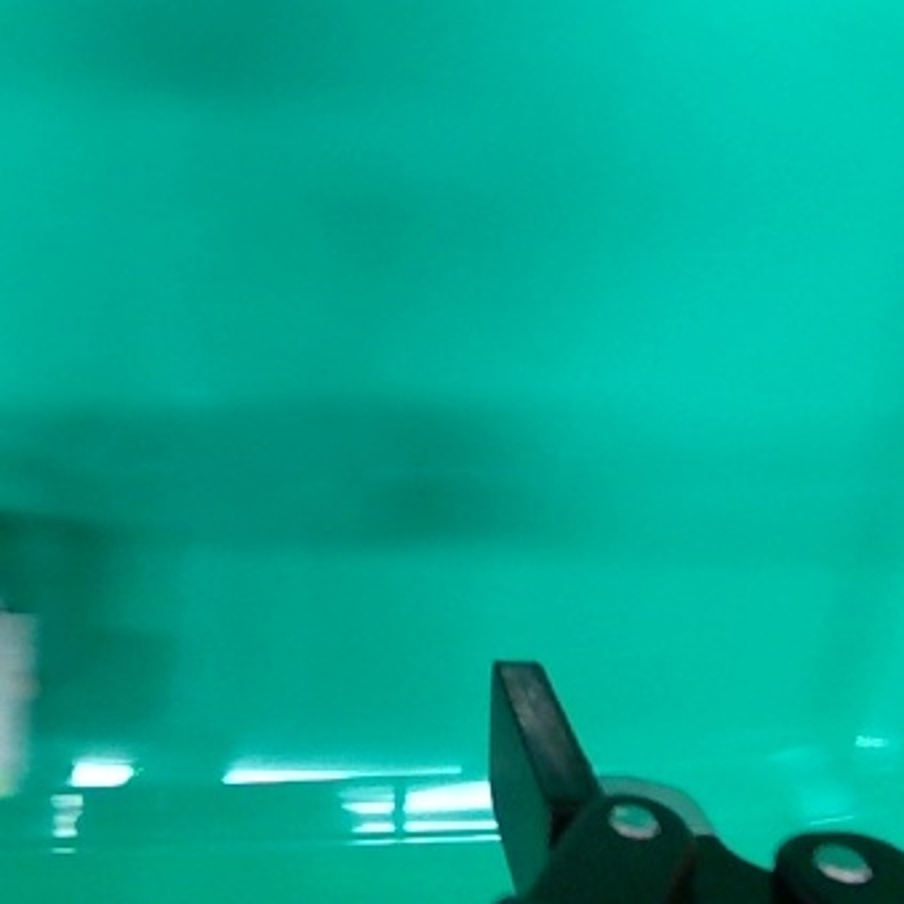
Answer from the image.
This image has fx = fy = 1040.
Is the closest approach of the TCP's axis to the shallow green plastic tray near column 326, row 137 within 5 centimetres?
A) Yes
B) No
B
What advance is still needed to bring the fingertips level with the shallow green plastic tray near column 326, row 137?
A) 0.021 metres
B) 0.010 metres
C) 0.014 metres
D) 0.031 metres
D
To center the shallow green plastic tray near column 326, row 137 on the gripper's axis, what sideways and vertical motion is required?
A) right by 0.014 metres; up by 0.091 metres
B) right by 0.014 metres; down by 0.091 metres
A
